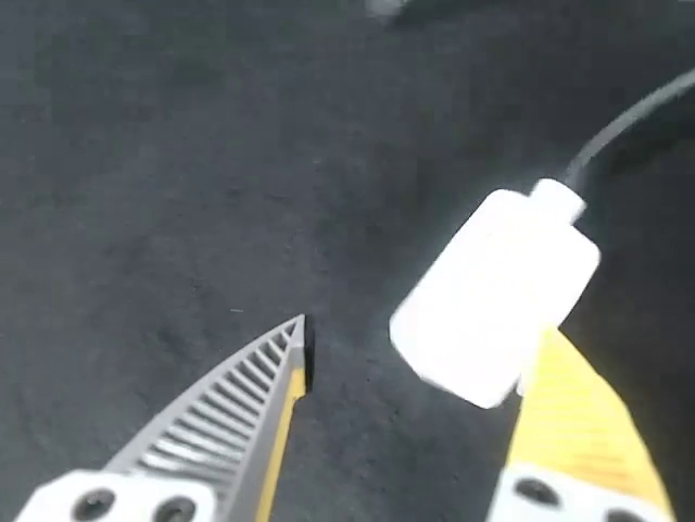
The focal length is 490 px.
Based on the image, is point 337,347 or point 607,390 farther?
point 337,347

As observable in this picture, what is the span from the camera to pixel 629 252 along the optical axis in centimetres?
13.0

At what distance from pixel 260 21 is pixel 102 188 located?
75 mm

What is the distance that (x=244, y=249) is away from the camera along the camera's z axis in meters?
0.155

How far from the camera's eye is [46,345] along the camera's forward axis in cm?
17.6

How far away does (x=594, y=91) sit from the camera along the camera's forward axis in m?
0.129

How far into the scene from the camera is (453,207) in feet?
0.458

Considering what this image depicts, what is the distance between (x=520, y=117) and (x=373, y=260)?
0.184 feet

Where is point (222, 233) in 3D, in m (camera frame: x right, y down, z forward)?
(-0.036, -0.007, 0.156)

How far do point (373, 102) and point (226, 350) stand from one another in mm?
89

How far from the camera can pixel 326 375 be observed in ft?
0.498

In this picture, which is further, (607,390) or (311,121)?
(311,121)

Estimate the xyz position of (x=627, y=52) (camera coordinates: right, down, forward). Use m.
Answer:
(0.075, -0.052, 0.127)

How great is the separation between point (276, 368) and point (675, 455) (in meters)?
0.109

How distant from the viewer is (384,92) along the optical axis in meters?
0.142

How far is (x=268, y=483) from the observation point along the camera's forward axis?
9.2 centimetres

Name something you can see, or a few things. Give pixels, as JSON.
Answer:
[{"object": "black cable", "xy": [633, 114]}]

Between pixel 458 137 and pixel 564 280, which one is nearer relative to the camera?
pixel 564 280
